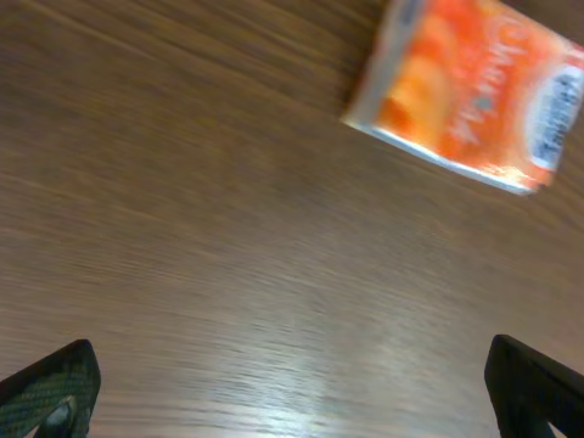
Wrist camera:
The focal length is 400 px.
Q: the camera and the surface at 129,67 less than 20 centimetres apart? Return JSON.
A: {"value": true}
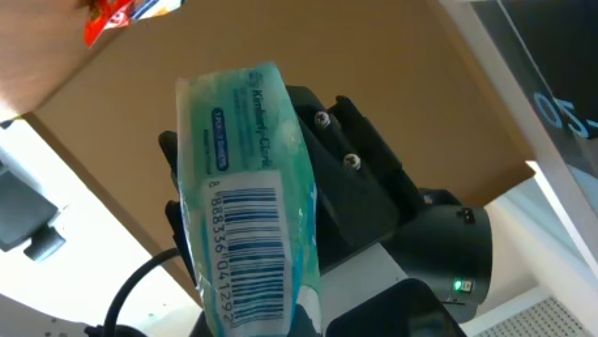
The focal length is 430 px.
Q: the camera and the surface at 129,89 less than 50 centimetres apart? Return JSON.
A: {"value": false}
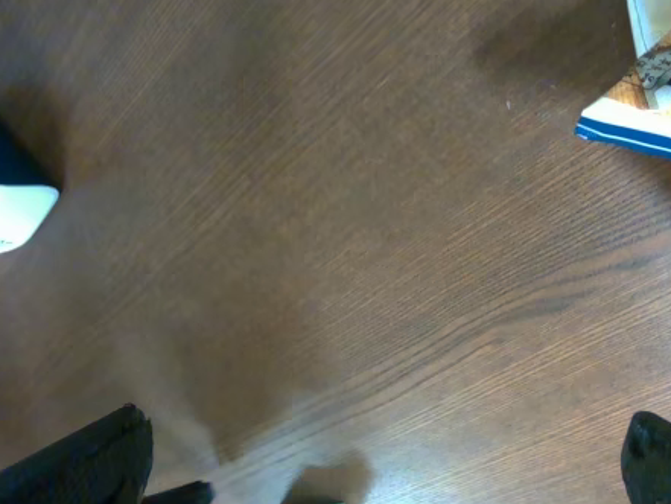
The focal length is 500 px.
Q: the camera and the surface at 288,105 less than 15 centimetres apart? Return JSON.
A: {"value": false}
